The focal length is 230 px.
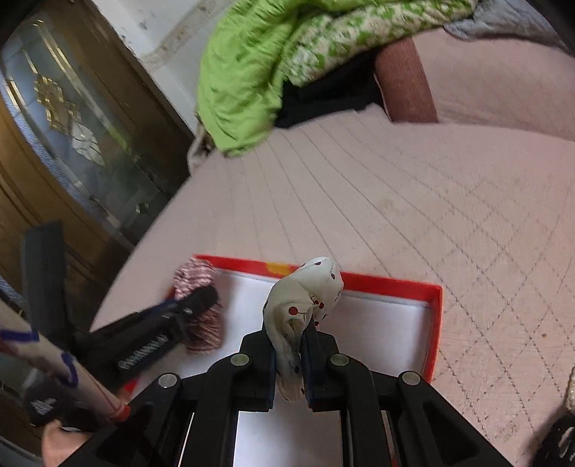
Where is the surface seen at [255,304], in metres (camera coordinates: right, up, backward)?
(-0.030, -0.066, -0.210)

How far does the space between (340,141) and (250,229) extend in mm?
220

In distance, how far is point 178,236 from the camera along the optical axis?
41.2 cm

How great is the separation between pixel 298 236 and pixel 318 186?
0.300 feet

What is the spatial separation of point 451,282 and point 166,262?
406 millimetres

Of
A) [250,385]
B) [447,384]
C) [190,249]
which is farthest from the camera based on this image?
[190,249]

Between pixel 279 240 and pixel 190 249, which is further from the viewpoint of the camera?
pixel 190 249

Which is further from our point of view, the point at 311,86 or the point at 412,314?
the point at 311,86

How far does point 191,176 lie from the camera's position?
62.8cm

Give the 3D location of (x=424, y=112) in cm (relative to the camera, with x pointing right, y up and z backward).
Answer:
(25.5, 23.4, -34.2)

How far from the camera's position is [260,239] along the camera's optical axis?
11.45 inches

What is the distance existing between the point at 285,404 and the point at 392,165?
11.72 inches

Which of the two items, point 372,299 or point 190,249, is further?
point 190,249

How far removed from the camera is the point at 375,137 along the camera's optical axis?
0.358 meters

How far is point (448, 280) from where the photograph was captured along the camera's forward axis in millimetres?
153

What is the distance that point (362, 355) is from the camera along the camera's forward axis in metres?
0.141

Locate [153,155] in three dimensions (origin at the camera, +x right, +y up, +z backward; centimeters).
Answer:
(-57.4, 35.1, -85.1)

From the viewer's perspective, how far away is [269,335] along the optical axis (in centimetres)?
8.6

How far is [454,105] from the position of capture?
29.6cm

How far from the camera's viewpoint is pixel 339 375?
64mm

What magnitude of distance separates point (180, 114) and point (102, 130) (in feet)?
1.241

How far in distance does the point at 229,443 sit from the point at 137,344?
0.261 feet

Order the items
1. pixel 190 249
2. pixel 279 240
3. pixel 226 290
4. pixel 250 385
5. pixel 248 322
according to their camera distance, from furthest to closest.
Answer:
pixel 190 249, pixel 279 240, pixel 226 290, pixel 248 322, pixel 250 385
